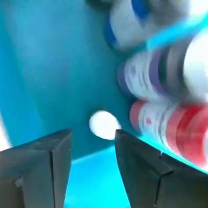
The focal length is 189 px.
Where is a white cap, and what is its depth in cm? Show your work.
Position in the image: (103, 123)
Endpoints: (97, 136), (111, 113)
Apparent size = √((111 − 97)² + (136 − 113)²) = 27 px
Actual size ≈ 1.9 cm
Distance from the camera = focal length × actual size ÷ apparent size = 189 × 1.9 ÷ 27 = 13.3 cm
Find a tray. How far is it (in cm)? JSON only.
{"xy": [91, 138], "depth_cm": 15.4}
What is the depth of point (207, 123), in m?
0.09
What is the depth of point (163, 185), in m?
0.06
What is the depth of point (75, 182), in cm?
15.6
